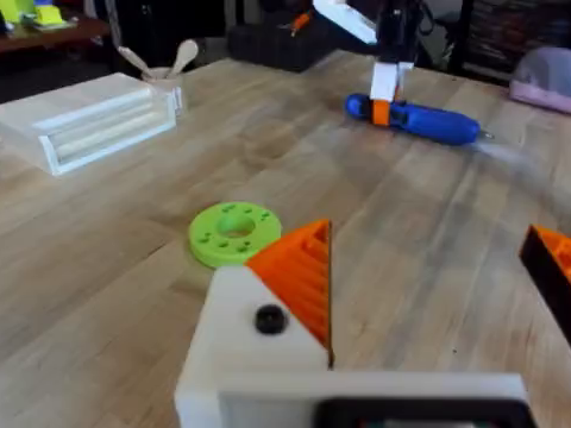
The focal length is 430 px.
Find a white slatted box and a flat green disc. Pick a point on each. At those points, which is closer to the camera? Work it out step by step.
White slatted box: at (89, 119), depth ≈ 56.0 cm
Flat green disc: at (233, 232), depth ≈ 44.6 cm
Comparison: 44.6 < 56.0
Closer to the camera: flat green disc
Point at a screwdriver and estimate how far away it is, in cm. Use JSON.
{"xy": [425, 119], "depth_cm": 65.4}
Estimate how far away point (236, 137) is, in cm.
63.5
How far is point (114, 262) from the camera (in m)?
0.411
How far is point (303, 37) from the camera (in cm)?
86.8
